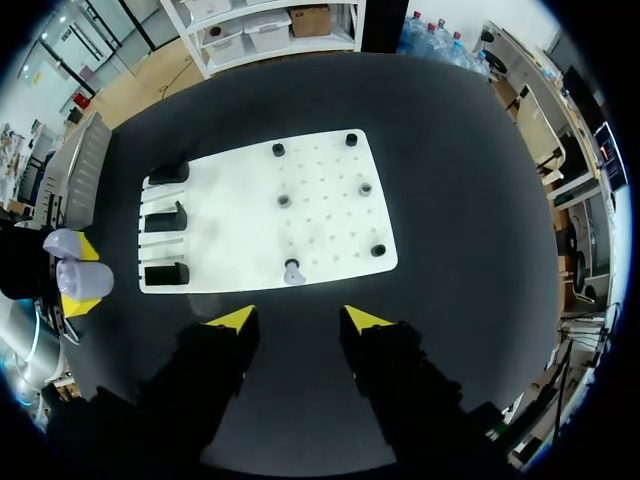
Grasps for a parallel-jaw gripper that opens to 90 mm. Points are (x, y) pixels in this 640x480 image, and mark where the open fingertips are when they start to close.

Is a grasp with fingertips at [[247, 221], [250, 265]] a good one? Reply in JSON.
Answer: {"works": false, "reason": "misses"}

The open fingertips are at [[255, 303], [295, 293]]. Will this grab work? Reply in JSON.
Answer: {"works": false, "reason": "finger_hits_object"}

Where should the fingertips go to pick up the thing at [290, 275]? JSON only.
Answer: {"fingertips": [[274, 276], [316, 266]]}

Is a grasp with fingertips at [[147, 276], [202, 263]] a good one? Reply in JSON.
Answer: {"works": true}

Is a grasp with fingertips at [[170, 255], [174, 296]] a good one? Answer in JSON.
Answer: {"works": true}

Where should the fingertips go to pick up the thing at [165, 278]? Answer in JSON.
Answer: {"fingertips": [[170, 256], [174, 295]]}

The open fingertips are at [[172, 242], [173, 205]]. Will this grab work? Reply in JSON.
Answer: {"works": true}

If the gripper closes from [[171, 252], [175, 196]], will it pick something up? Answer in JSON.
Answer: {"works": true}

